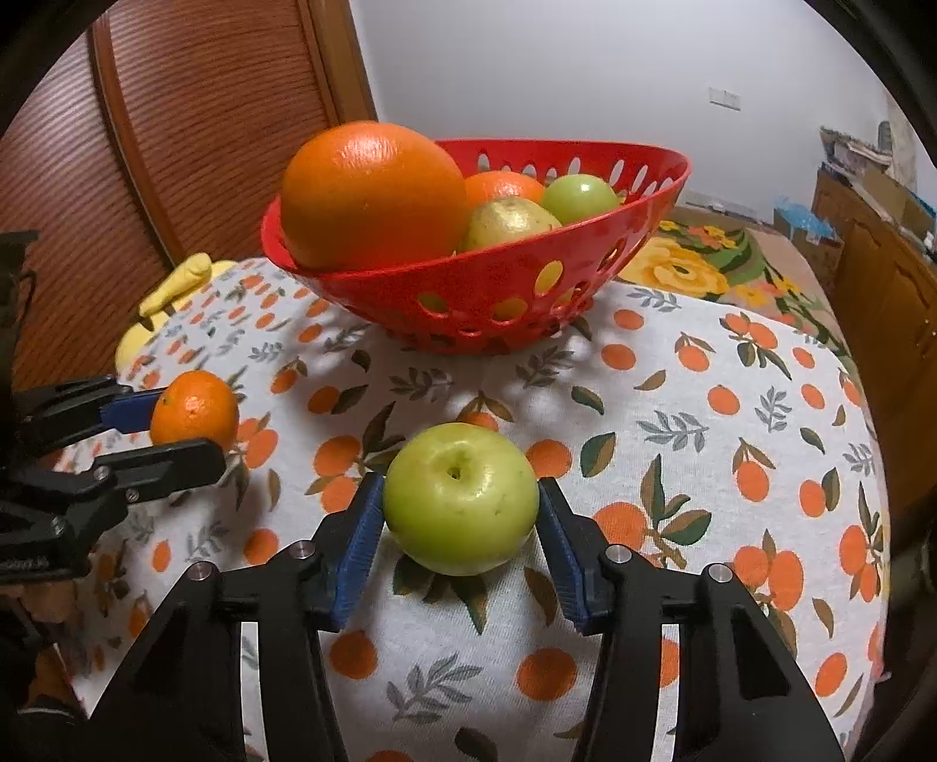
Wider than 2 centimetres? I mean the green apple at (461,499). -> yes
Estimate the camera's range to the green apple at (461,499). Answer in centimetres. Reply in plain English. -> In this image, the depth of the green apple at (461,499) is roughly 9.5 centimetres.
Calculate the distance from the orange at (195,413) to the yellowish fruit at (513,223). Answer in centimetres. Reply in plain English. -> The orange at (195,413) and the yellowish fruit at (513,223) sit about 15.3 centimetres from each other.
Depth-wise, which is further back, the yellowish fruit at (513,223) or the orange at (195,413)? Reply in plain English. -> Between the yellowish fruit at (513,223) and the orange at (195,413), the more distant from the lens is the yellowish fruit.
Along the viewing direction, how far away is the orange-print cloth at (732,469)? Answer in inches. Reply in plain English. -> The depth of the orange-print cloth at (732,469) is 5.1 inches.
